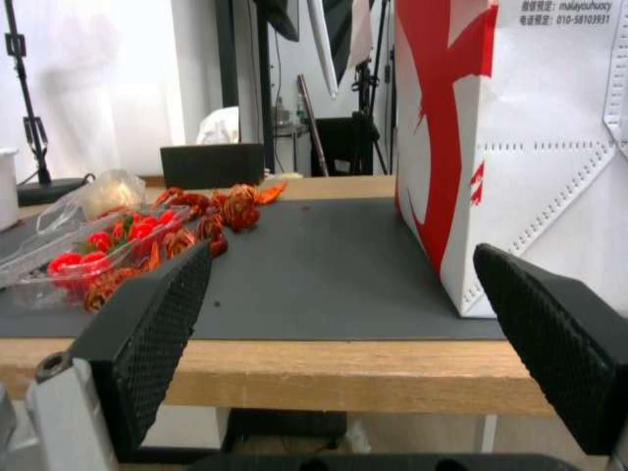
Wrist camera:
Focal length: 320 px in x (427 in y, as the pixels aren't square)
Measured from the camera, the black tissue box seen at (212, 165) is 77.6 centimeters away.
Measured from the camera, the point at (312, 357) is 21.2 centimeters away.
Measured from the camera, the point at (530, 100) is 20.6 centimeters away.
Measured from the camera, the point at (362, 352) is 21.5 centimeters away.
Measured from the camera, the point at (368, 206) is 55.1 centimeters away.
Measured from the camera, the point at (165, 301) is 8.6 centimeters away.
